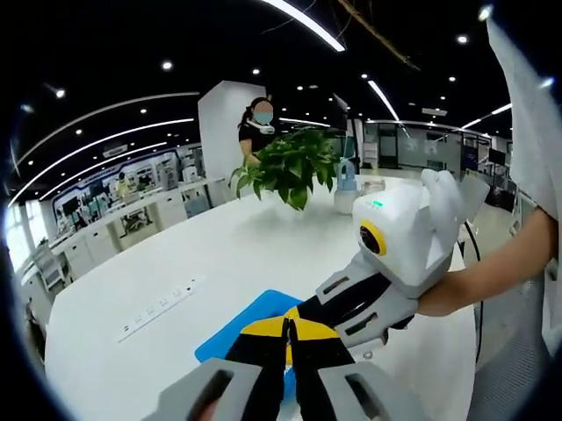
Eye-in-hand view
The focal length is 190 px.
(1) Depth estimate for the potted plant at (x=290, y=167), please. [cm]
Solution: 53.7 cm
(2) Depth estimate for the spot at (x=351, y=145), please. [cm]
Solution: 174.6 cm
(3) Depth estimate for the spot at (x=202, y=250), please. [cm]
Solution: 56.2 cm
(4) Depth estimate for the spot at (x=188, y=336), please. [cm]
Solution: 25.9 cm
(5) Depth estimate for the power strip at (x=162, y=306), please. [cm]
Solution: 32.4 cm
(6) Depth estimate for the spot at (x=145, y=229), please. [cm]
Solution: 333.2 cm
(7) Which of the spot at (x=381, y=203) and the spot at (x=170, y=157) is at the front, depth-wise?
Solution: the spot at (x=381, y=203)
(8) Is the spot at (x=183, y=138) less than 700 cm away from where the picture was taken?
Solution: yes
